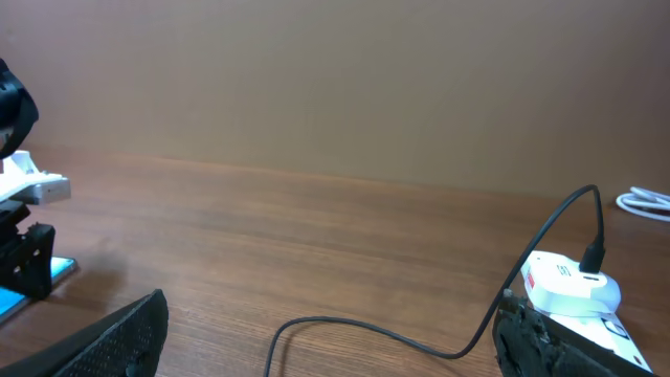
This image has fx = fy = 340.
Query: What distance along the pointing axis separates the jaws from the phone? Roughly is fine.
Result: 25 cm
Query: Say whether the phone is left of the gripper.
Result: yes
